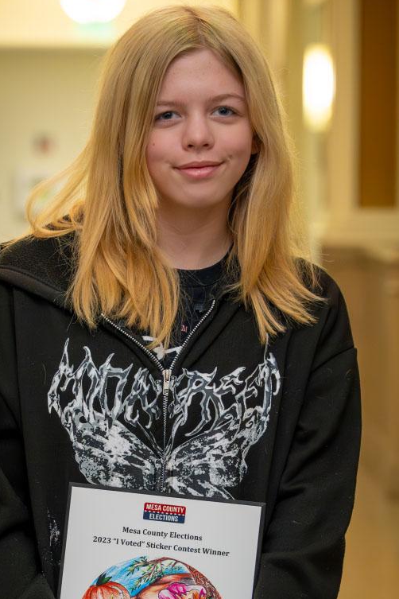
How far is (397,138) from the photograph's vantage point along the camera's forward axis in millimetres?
8900

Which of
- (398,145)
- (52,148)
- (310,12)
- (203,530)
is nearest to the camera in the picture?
(203,530)

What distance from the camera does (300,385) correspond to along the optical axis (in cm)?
191

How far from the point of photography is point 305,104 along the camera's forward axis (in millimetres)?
11015

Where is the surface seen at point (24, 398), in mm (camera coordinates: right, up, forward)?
(-241, -135, 1865)

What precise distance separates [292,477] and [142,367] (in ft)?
0.85

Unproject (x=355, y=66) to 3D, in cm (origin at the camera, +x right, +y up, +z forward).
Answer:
(103, 153, 908)

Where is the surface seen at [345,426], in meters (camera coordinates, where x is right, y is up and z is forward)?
(0.21, -0.18, 1.93)

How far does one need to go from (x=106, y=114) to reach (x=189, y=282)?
0.88ft

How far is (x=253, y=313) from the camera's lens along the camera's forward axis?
1929mm

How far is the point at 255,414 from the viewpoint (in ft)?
6.21

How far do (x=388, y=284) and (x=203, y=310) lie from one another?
6.05 meters

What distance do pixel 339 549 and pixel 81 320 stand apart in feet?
1.58

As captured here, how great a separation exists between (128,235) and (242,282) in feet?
0.57

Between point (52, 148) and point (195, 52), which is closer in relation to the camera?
point (195, 52)

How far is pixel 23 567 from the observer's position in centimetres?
182

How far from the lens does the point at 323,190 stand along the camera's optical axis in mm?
9795

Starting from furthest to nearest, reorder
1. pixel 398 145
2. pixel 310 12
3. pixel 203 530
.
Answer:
pixel 310 12
pixel 398 145
pixel 203 530

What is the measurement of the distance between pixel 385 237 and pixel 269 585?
7.22 metres

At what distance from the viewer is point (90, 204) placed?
6.38 feet

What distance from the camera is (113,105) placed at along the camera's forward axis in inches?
73.9

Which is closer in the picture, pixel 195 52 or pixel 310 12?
pixel 195 52

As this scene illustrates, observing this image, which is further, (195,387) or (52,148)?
(52,148)
